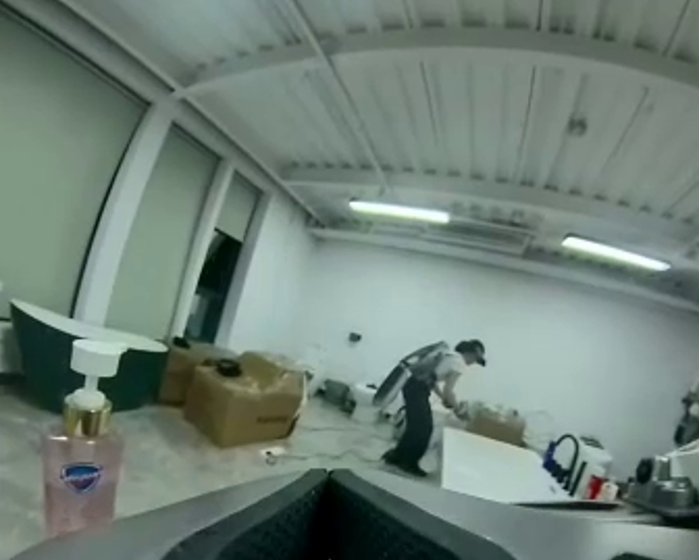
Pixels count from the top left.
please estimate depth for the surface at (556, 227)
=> 351cm
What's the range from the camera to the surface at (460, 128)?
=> 255cm
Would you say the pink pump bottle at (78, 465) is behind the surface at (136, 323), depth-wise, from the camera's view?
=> nope
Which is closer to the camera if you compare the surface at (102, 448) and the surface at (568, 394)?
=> the surface at (102, 448)
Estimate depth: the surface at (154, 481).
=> 129cm
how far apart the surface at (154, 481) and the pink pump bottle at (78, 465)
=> 169cm
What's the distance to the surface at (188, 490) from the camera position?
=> 134cm
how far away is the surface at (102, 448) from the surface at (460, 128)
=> 299cm
